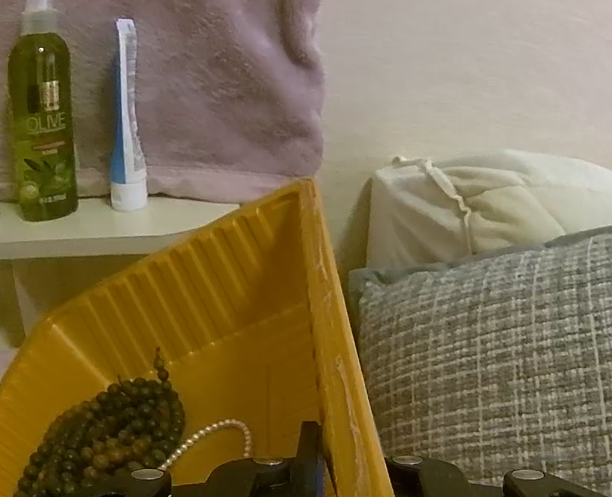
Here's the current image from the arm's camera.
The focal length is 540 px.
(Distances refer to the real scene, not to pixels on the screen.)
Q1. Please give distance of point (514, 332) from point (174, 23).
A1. 12.1 in.

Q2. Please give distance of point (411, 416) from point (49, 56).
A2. 13.0 in.

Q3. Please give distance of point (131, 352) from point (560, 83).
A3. 17.2 in.

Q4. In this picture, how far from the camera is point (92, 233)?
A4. 13.9 in.

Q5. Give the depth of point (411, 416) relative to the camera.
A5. 11.5 in.

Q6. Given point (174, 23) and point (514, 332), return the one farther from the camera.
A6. Point (174, 23).

